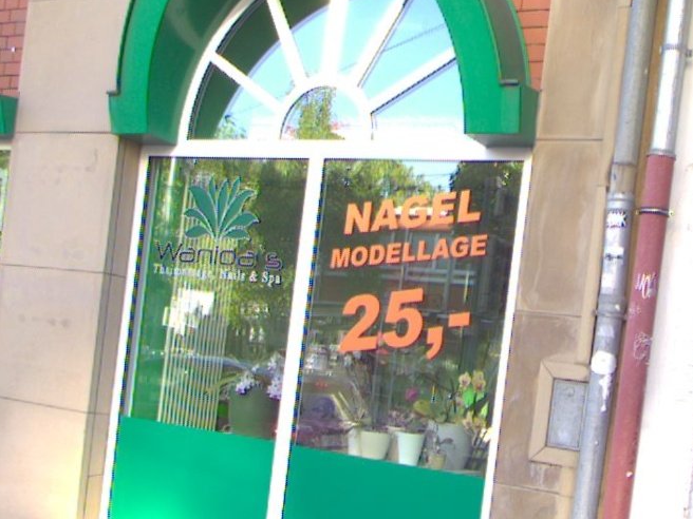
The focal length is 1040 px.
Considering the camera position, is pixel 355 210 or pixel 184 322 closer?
pixel 355 210

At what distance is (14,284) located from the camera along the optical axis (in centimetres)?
608

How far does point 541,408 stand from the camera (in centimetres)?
432

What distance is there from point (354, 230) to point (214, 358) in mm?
1596

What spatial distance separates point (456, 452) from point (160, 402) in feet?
6.03

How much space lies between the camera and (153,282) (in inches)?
233

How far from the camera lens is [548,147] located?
452 centimetres

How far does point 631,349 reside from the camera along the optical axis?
161 inches

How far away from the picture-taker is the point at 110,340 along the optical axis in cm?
577

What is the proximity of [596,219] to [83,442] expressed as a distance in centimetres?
298

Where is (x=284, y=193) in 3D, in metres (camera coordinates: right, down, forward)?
(-0.68, -0.70, 12.24)

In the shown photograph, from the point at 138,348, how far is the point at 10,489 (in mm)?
1053

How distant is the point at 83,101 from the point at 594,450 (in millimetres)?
3417

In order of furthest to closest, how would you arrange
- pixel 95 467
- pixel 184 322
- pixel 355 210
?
pixel 184 322, pixel 95 467, pixel 355 210

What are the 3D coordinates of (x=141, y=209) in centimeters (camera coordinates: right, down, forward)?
(-111, -25, 591)

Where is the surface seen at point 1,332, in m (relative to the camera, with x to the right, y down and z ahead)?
(-1.94, 0.41, 6.11)

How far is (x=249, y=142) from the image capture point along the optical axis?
21.5 feet

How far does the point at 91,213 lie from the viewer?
5.84 metres

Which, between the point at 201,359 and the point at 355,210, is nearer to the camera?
the point at 355,210

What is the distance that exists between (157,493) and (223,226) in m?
1.40

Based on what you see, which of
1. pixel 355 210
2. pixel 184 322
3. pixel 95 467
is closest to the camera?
pixel 355 210

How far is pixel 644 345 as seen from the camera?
4078mm
